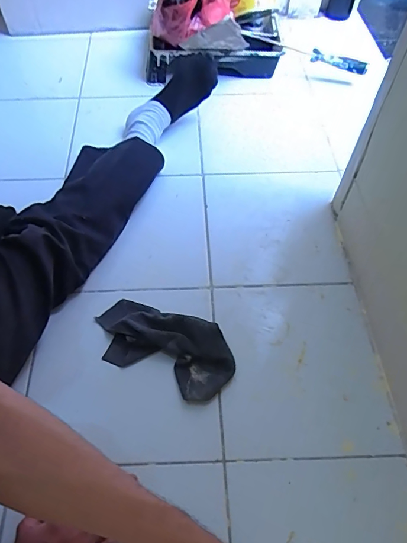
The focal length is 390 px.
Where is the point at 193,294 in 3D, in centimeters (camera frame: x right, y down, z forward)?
(-1.9, 4.3, 69.8)

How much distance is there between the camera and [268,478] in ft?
1.676

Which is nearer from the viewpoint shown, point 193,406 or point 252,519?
point 252,519

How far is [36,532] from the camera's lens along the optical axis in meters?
0.428

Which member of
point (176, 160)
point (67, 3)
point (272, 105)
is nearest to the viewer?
point (176, 160)

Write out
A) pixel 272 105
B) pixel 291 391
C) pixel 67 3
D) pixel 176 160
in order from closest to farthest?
pixel 291 391, pixel 176 160, pixel 272 105, pixel 67 3

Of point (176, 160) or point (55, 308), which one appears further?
point (176, 160)

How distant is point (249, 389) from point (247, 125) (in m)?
0.702

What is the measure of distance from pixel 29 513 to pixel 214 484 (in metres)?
0.276

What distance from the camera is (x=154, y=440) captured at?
540 mm

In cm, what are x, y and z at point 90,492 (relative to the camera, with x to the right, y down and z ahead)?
(-9.5, 18.7, 30.5)

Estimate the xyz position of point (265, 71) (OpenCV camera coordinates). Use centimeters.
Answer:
(15.7, -50.4, 107.9)

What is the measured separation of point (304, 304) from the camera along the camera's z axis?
0.683 meters

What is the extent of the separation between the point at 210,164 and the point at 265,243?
293 millimetres

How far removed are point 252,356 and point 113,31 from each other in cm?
107.3

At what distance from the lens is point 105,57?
1212 millimetres

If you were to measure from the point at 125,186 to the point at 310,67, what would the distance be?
648mm

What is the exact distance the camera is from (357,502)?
0.491 metres

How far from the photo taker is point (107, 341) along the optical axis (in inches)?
24.95

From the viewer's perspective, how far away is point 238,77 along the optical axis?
1.112 metres

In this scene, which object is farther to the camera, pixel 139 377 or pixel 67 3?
pixel 67 3

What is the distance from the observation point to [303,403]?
57.9cm

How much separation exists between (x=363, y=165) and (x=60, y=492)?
0.674 m
